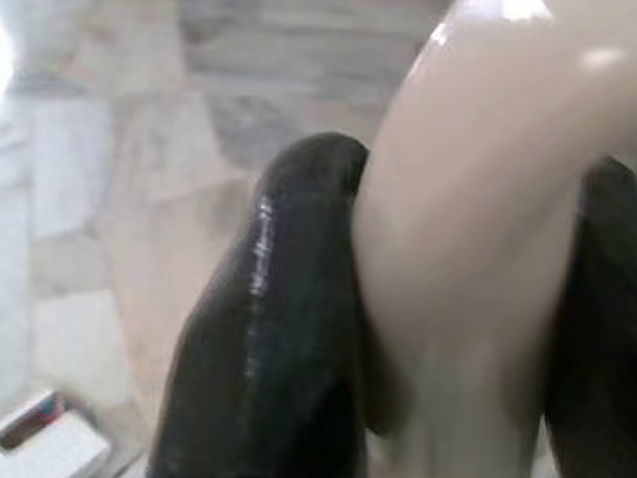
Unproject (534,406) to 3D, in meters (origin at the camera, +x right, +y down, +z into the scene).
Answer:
(0.023, 0.018, 0.076)

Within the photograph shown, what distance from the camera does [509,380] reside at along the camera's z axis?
71 millimetres

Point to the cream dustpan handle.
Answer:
(508, 170)

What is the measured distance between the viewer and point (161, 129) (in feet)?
4.010

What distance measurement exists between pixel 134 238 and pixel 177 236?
62 millimetres

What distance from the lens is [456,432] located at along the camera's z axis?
0.248 ft

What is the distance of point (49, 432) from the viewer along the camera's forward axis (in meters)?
0.819

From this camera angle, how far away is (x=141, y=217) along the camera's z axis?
1.073 metres

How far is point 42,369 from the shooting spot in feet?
2.904

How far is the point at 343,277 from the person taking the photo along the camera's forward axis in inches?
2.57

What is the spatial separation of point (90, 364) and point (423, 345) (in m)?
0.888

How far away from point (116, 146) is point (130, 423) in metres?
0.519

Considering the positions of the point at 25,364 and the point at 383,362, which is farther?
the point at 25,364

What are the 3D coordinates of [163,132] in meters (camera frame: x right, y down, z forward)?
(-0.270, -0.189, 1.219)

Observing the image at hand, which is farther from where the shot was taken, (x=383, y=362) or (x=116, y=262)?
(x=116, y=262)

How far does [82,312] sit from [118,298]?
0.159 feet

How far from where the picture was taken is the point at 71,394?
0.866 metres

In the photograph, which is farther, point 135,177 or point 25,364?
point 135,177
